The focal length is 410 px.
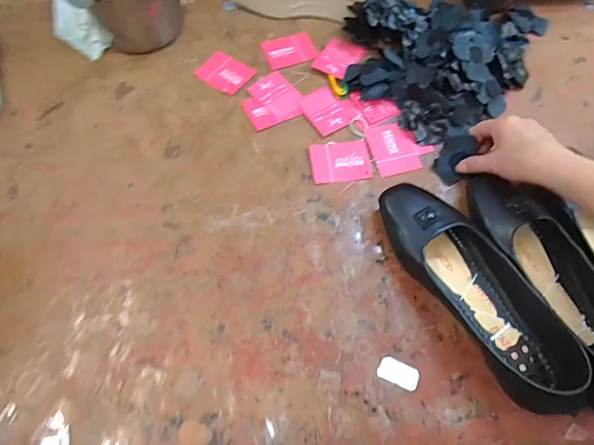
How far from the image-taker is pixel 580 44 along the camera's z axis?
58.9 cm

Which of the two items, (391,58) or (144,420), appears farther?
(391,58)

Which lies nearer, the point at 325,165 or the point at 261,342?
the point at 261,342

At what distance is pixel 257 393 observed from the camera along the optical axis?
411 mm

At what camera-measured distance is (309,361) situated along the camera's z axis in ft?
1.385

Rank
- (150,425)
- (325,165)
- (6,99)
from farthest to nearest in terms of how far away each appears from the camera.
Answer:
(6,99) → (325,165) → (150,425)

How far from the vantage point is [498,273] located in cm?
43.8

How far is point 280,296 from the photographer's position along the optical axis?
45.0cm

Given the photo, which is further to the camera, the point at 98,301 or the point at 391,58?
the point at 391,58

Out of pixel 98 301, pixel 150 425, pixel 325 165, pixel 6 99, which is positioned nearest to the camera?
pixel 150 425

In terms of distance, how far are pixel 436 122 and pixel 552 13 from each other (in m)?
0.286

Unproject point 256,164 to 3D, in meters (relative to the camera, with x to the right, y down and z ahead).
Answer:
(-0.051, -0.074, 0.525)

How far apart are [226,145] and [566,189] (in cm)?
38.2

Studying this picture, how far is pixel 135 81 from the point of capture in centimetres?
59.0

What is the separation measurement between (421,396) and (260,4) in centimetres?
58.1

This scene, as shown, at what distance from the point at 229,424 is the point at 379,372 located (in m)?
0.156

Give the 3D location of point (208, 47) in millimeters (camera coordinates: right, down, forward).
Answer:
(-132, -260, 608)

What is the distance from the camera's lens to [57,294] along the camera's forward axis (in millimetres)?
463

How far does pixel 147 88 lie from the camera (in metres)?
0.584

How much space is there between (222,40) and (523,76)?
431 mm

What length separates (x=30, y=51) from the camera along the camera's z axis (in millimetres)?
615

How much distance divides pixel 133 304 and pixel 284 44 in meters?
0.416

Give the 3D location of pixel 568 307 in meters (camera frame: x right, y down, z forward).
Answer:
(0.289, 0.091, 0.436)
